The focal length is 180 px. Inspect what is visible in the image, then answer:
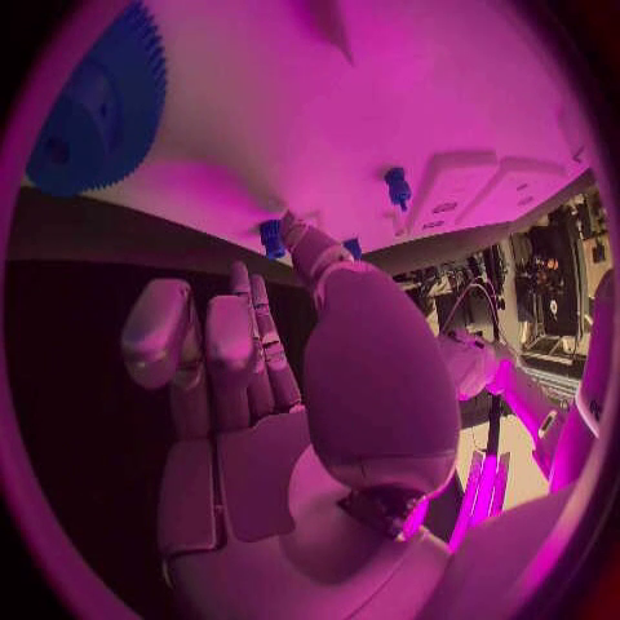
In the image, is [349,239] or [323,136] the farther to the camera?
[349,239]

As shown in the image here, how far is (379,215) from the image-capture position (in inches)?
5.59

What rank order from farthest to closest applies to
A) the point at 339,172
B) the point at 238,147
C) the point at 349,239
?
1. the point at 349,239
2. the point at 339,172
3. the point at 238,147

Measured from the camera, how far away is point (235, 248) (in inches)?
6.06

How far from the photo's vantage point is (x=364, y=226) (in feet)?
0.53

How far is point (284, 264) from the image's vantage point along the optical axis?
23.0cm

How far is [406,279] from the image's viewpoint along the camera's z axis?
1.43 metres

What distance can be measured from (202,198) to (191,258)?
8.6 cm

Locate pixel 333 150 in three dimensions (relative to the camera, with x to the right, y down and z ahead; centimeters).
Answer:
(1.4, -6.3, 7.2)

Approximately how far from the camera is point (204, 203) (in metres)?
0.09

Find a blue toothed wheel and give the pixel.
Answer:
[97,105]

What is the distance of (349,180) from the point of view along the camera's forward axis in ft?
0.31

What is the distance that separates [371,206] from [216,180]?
0.11 m

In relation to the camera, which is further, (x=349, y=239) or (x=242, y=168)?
(x=349, y=239)

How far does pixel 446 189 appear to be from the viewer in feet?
0.30

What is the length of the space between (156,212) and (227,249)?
0.08m

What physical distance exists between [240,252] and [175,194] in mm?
96

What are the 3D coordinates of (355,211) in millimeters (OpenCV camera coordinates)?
(42, -65, 132)
